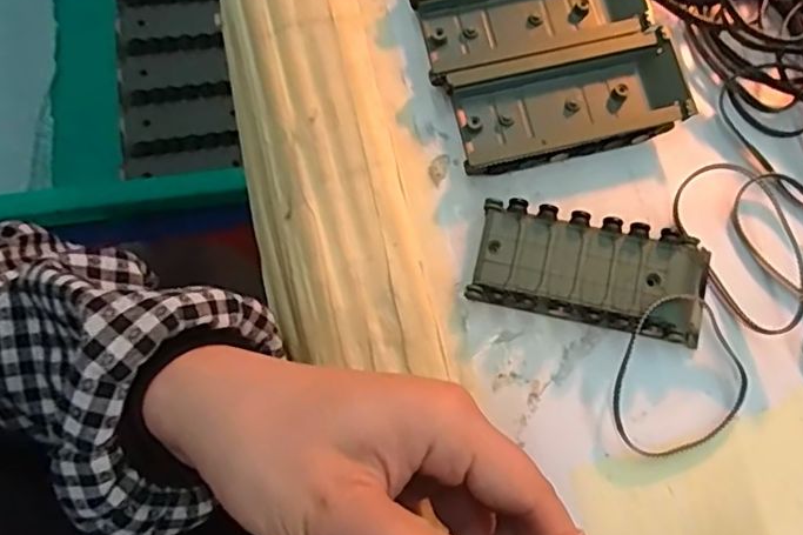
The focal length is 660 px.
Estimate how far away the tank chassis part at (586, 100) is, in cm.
28.5
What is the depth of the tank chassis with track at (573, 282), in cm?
27.2
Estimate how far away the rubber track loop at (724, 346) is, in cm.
26.4
